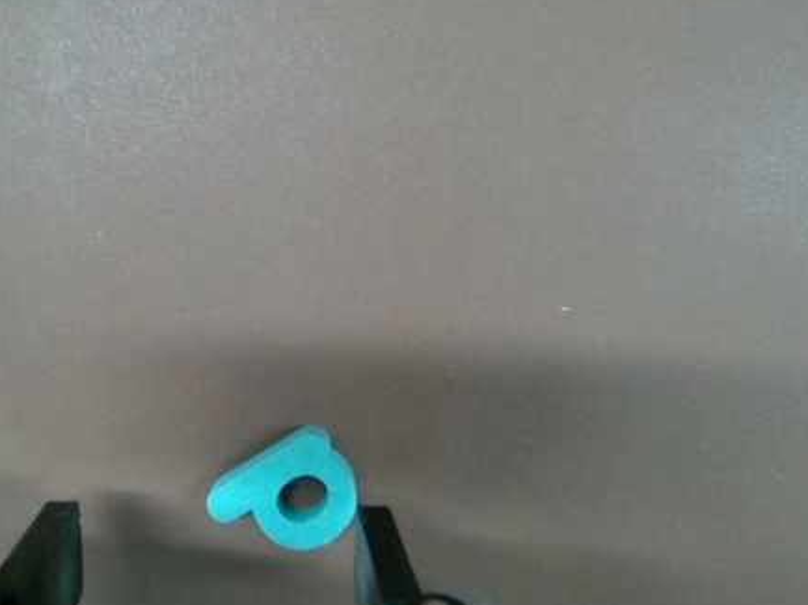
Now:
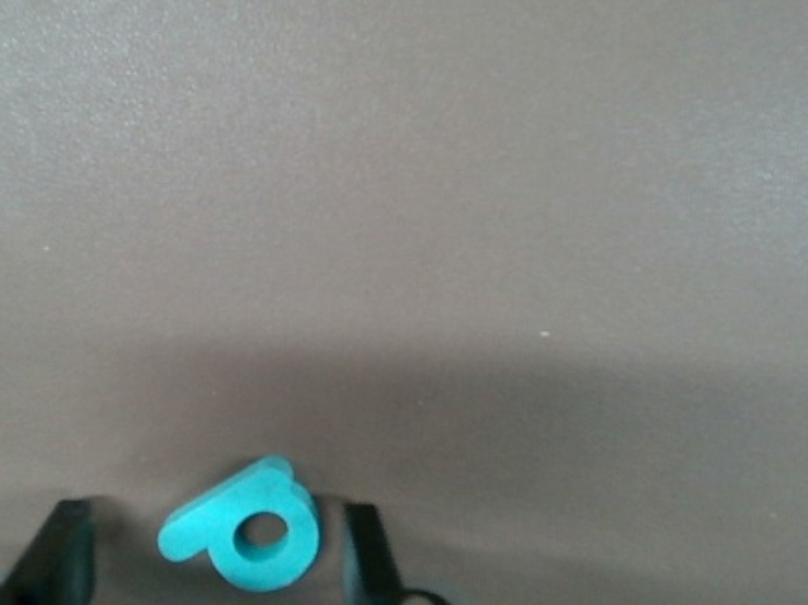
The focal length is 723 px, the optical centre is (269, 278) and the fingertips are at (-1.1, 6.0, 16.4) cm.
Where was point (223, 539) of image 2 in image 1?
[268, 502]
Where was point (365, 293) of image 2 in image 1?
[397, 272]
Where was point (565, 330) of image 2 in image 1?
[582, 305]
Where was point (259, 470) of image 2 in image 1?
[301, 437]
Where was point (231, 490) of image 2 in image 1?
[275, 456]
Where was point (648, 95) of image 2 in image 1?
[661, 85]
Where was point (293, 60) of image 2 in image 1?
[328, 56]
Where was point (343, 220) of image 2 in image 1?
[376, 204]
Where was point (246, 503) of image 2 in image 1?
[289, 468]
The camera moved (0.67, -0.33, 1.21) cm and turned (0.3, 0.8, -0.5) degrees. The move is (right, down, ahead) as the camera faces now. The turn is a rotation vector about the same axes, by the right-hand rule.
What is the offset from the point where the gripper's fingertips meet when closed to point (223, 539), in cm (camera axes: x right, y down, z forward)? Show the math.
In image 1: (268, 502)
Lens distortion: small
Without the rotation = (268, 502) rotated by (-0.3, -0.8, 0.5) degrees = (256, 506)
Disparity in x = 256 - 223 = 33 px
Pixels from centre = 256 - 269 = -13 px
Depth = (focal length * move right - pixels from centre * move ahead) / disparity = (723 * 0.67 - (-13) * 1.21) / 33 = (484.41 - (-15.73)) / 33 = 500.14 / 33 = 15.2 cm
Right of the camera = (x - centre x) * depth / focal length = (223 - 269) * 15.2 / 723 = -1.0 cm
Down from the camera = (y - centre y) * depth / focal length = (539 - 278) * 15.2 / 723 = 5.5 cm
Offset = (right, down, depth) - fingertips = (-1.0, 5.5, 15.2) - (-1.1, 6.0, 16.4) = (0.1, -0.5, -1.2) cm
Would the fingertips close on that exact spot? yes
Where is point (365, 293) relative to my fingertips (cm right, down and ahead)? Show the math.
In image 1: (397, 272)
Lens distortion: small
Without the rotation = (397, 272) rotated by (-0.3, -0.8, 0.5) degrees = (387, 277)
Disparity in x = 387 - 365 = 22 px
Pixels from centre = 387 - 269 = 118 px
Depth = (focal length * move right - pixels from centre * move ahead) / disparity = (723 * 0.67 - 118 * 1.21) / 22 = (484.41 - 142.78) / 22 = 341.63 / 22 = 15.5 cm
Right of the camera = (x - centre x) * depth / focal length = (365 - 269) * 15.5 / 723 = 2.1 cm
Down from the camera = (y - centre y) * depth / focal length = (293 - 278) * 15.5 / 723 = 0.3 cm
Offset = (right, down, depth) - fingertips = (2.1, 0.3, 15.5) - (-1.1, 6.0, 16.4) = (3.2, -5.7, -0.9) cm
Would the fingertips close on that exact spot? no
